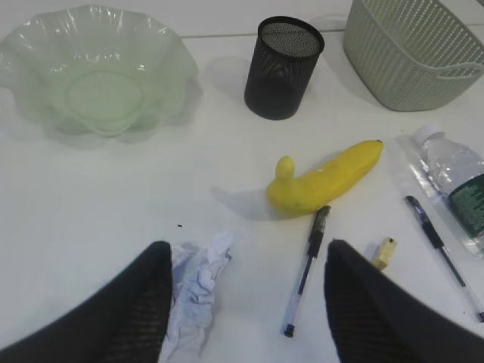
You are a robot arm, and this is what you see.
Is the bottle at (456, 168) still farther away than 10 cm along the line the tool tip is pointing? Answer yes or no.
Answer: Yes.
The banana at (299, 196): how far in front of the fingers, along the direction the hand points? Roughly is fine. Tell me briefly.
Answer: Around 23 cm forward.
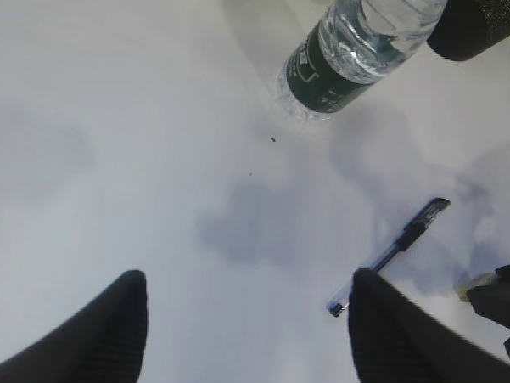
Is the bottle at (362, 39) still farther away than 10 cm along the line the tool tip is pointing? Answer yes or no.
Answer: Yes.
